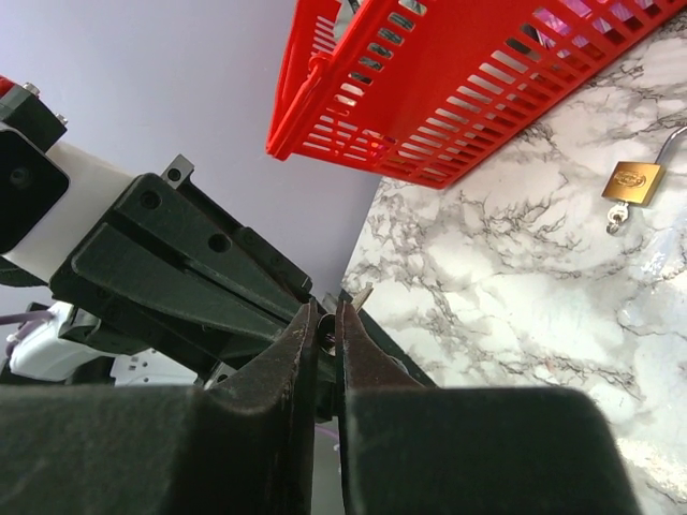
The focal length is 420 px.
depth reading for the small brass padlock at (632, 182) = 325 millimetres.
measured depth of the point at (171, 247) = 170 millimetres.
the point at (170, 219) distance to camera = 171 millimetres.
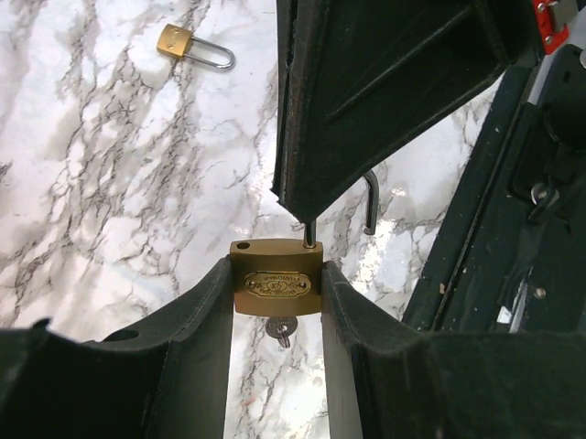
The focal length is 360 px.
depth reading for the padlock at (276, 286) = 142 millimetres.
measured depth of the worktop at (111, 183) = 322 millimetres.
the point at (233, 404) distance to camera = 296 millimetres.
